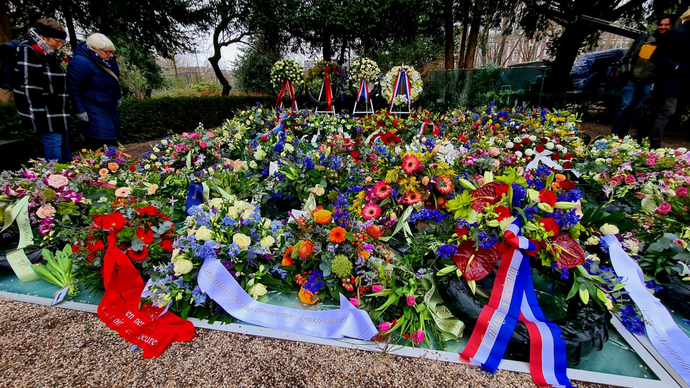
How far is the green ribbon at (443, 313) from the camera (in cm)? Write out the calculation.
Endpoints: (428, 289), (458, 337)
Actual size ≈ 29.7 cm
Apparent size = sqrt((458 - 428)^2 + (337 - 289)^2) = 57 px
Focal length ≈ 300 px
Depth = focal length * actual size / apparent size = 300 * 29.7 / 57 = 156.3 cm
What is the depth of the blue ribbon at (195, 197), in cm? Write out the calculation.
Endpoints: (196, 182), (187, 215)
Actual size ≈ 31.8 cm
Apparent size = sqrt((196 - 187)^2 + (215 - 182)^2) = 34 px
Depth = focal length * actual size / apparent size = 300 * 31.8 / 34 = 280.6 cm
